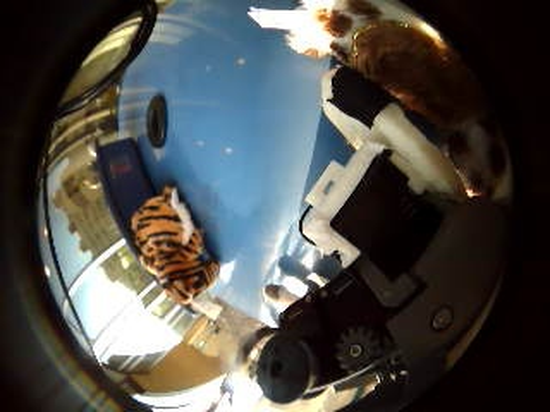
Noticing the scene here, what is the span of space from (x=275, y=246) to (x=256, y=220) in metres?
0.030

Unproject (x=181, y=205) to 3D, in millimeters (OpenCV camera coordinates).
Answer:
(-117, 3, 143)

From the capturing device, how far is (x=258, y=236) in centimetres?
11.9

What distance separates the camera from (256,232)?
0.388 feet

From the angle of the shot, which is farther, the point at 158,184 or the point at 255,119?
the point at 158,184

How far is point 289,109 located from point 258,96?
2.2 centimetres

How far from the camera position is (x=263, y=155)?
81 millimetres

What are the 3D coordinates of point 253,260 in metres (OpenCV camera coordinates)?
(-0.024, 0.067, 0.144)

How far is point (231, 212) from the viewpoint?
121mm

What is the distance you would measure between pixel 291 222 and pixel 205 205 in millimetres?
99

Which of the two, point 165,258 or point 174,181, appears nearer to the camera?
point 165,258

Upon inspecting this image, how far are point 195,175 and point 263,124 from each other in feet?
0.303

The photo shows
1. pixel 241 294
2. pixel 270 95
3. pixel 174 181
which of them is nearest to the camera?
pixel 270 95

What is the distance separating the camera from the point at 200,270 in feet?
0.475

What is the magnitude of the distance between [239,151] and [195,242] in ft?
0.427

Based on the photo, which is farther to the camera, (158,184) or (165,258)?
(158,184)

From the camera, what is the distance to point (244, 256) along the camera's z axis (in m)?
0.149

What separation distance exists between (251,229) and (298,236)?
0.044m

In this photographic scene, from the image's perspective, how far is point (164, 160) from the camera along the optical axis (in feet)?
0.455

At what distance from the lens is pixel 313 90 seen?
52 mm

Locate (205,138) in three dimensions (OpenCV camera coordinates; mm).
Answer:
(-58, -54, 95)

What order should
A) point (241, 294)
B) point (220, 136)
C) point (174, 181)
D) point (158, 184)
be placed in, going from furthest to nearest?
point (241, 294) > point (158, 184) > point (174, 181) > point (220, 136)

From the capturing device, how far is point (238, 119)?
7.7cm
